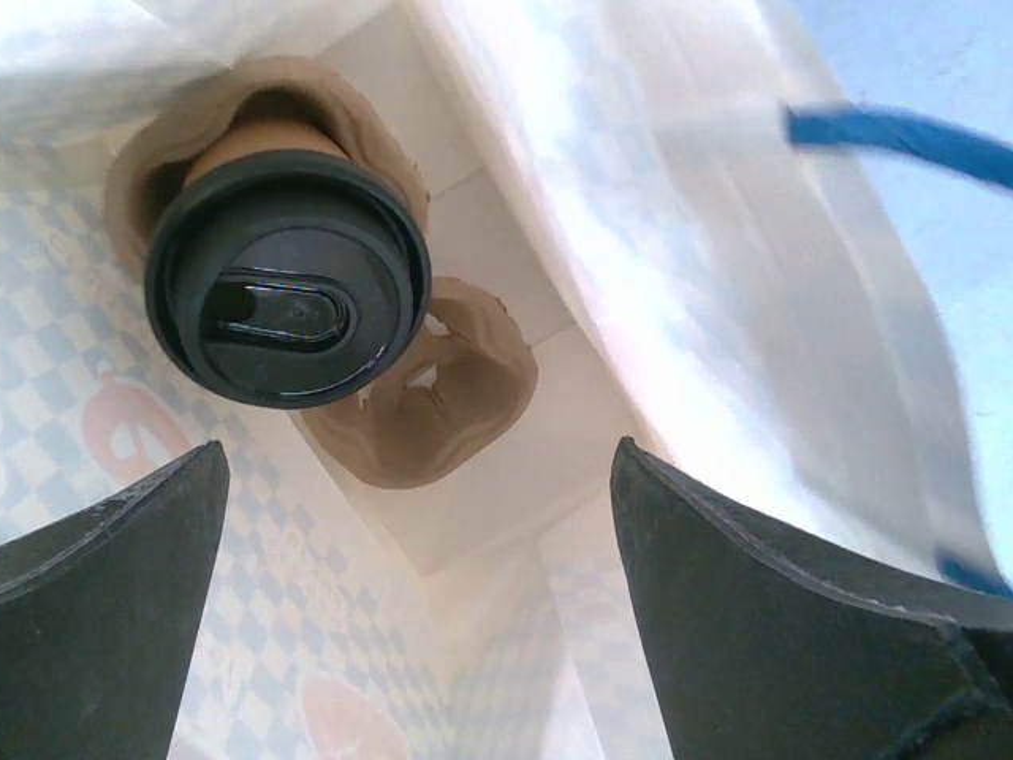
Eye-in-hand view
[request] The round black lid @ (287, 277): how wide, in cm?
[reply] ~8.8 cm
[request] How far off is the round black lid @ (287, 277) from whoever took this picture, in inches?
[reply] ~8.1 in
